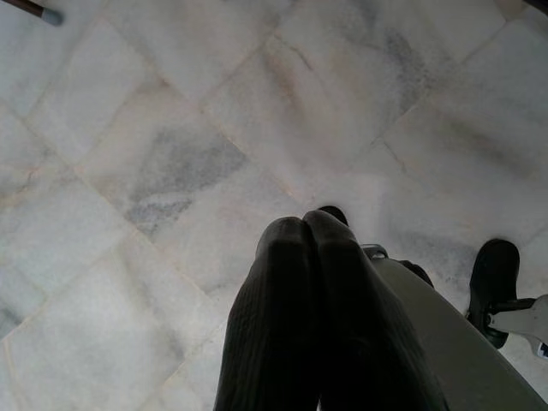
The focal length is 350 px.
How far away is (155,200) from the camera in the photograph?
67.3cm

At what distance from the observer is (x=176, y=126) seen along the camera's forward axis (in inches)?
26.20

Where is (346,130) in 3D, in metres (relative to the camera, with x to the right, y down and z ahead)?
(0.128, -0.139, 0.642)

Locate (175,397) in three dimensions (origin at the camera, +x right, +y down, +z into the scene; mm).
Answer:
(-201, 381, 685)

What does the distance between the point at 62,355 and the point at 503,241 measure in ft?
2.89

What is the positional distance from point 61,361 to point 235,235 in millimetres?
446

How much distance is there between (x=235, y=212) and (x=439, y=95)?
1.423 feet

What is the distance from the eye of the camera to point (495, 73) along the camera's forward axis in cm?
62.3

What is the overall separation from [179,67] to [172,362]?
576mm

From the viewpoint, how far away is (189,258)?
0.67 meters

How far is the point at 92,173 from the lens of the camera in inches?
26.87

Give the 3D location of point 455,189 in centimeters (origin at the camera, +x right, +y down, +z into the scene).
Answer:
(32.5, -2.9, 63.2)

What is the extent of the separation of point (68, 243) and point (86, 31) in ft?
1.39

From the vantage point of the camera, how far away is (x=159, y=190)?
0.67m

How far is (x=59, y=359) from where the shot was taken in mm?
702

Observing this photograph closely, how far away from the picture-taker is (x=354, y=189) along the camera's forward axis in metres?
0.64

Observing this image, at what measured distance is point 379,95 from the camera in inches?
25.05

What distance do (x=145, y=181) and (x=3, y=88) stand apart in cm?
35.2
